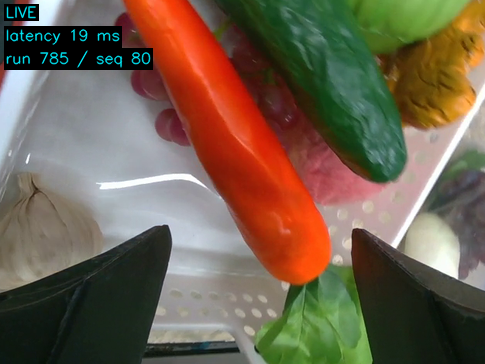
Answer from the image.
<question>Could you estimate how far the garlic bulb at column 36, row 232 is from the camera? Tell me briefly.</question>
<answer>151 millimetres, roughly.</answer>
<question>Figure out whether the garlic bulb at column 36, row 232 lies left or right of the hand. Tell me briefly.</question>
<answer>Should be left.</answer>
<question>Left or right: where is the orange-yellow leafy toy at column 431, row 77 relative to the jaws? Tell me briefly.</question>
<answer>Right, that's it.</answer>
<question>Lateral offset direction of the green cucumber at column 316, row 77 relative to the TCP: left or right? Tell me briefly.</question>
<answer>Right.</answer>
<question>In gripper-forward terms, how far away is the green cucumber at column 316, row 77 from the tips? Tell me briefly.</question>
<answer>Estimated 30 millimetres.</answer>
